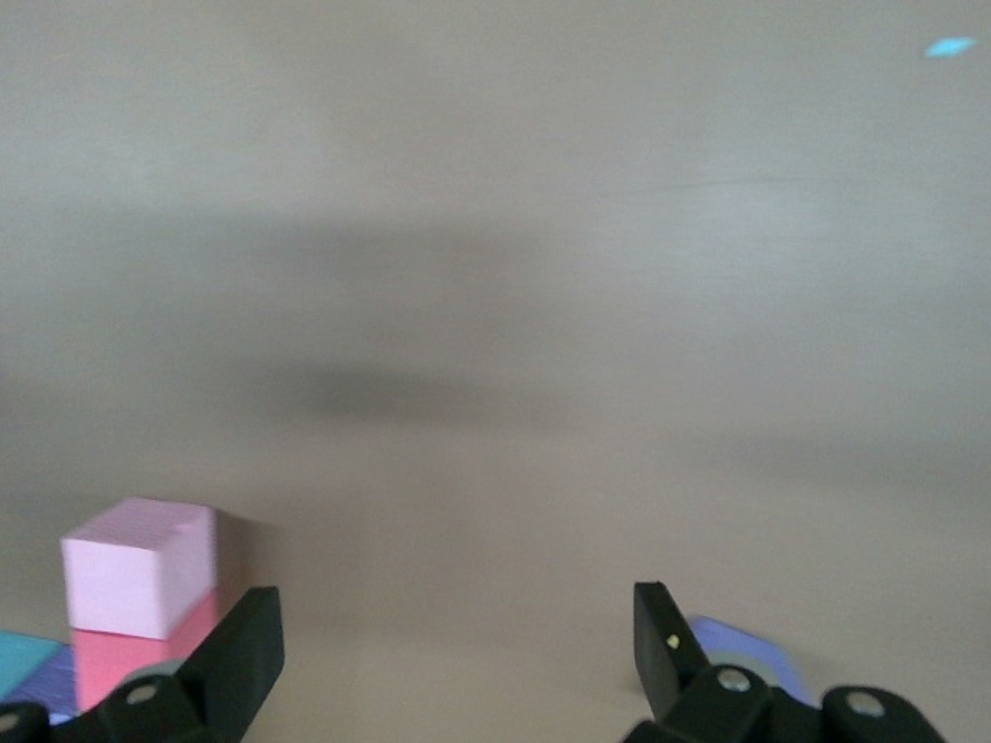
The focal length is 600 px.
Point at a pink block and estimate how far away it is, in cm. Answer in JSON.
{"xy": [140, 561], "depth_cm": 35.6}
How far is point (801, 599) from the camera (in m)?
0.395
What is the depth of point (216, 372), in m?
0.390
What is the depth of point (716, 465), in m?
0.378
